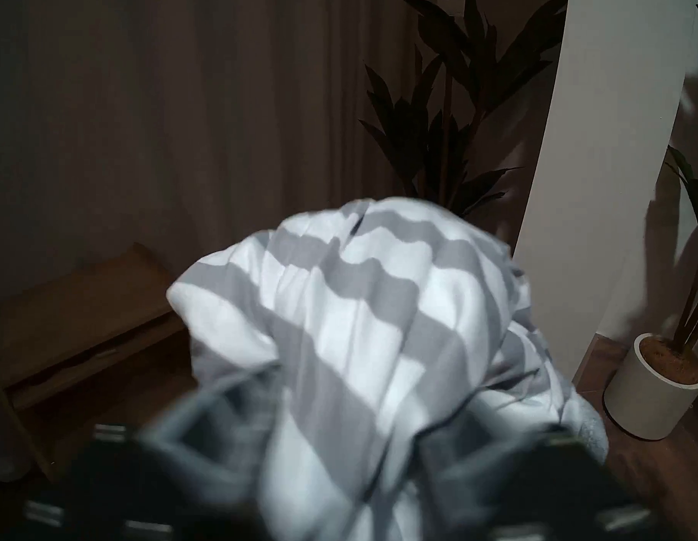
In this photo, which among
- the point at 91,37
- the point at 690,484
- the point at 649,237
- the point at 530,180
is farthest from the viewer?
the point at 530,180

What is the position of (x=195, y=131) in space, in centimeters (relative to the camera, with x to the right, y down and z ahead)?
(-35.8, -32.5, 83.5)

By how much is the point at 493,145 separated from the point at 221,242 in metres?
0.990

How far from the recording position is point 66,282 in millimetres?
825

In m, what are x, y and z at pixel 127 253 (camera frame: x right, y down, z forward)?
(-0.574, -0.044, 0.927)

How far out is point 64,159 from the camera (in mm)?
709

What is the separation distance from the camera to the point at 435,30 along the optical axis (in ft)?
2.806

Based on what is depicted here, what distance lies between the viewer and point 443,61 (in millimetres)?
949

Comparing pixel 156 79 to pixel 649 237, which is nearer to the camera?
pixel 156 79

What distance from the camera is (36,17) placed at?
21.56 inches

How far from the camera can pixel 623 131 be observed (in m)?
0.560

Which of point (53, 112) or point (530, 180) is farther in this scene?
point (530, 180)

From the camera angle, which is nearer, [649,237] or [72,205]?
[72,205]

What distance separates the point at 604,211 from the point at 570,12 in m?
0.349

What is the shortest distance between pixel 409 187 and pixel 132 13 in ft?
2.827

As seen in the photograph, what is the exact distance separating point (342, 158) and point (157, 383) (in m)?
0.860

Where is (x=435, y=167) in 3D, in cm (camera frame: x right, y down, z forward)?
(27.9, -32.8, 117.5)

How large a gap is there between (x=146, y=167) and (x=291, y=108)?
16.45 inches

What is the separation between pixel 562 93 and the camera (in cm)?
60.2

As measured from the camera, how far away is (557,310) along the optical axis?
30.04 inches

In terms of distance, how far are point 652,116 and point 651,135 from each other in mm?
32

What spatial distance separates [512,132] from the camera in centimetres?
124.2

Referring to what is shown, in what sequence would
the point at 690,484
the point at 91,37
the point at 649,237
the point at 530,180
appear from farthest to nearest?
the point at 530,180, the point at 649,237, the point at 690,484, the point at 91,37
